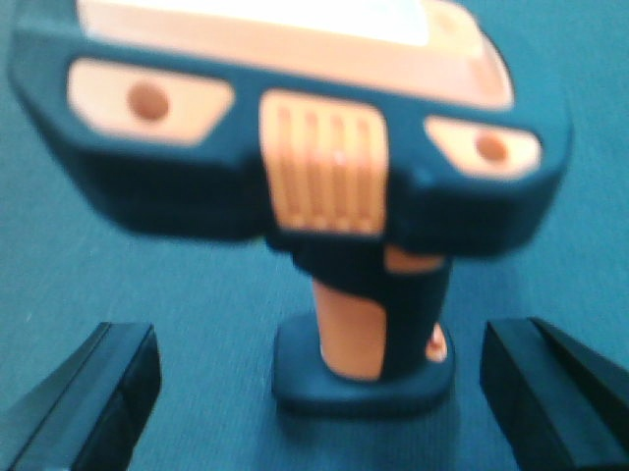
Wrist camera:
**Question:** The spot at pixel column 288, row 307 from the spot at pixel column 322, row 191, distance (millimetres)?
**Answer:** 171mm

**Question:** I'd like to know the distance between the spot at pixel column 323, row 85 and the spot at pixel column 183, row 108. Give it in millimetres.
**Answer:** 24mm

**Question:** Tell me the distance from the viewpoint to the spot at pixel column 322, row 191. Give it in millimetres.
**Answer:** 86mm

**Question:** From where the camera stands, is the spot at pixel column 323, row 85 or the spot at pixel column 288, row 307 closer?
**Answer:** the spot at pixel column 323, row 85

